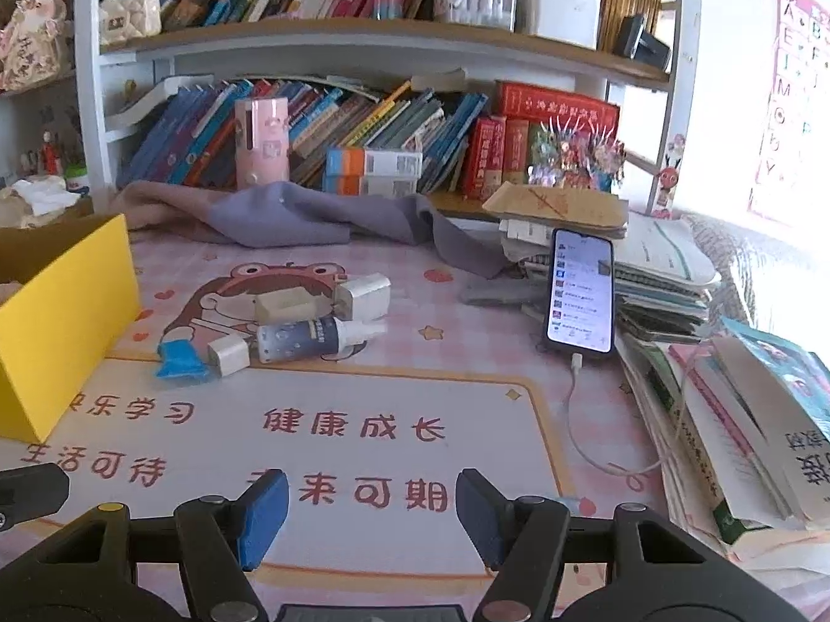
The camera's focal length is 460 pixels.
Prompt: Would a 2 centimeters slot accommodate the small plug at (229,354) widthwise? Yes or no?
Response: No.

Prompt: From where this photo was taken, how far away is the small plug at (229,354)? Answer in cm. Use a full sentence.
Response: The camera sees the small plug at (229,354) at a depth of 37.8 centimeters.

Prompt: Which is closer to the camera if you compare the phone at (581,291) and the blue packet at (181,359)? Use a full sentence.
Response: Out of the phone at (581,291) and the blue packet at (181,359), closest to the camera is the blue packet.

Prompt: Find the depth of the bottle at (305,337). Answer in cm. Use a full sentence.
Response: In this image, the depth of the bottle at (305,337) is roughly 39.5 centimeters.

